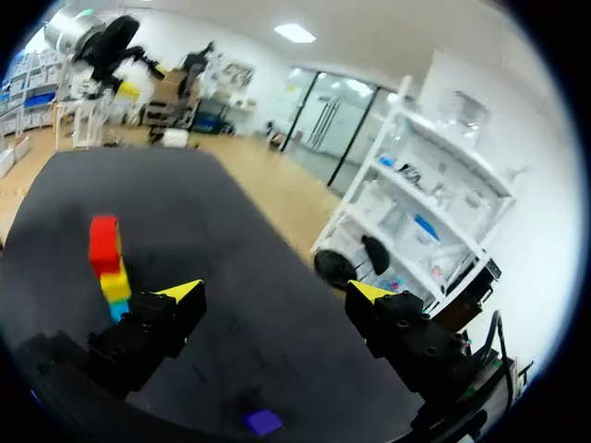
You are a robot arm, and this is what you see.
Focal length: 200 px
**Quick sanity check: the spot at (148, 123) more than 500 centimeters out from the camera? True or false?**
False.

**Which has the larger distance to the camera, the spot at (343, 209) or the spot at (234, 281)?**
The spot at (343, 209).

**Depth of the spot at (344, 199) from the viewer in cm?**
149.0 centimeters.

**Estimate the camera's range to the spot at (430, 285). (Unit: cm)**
99.1 centimeters.

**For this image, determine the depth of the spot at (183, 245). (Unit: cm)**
32.4 centimeters.

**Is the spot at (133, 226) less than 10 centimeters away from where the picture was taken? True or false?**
False.

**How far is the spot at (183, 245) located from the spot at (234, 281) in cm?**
11.6 centimeters.

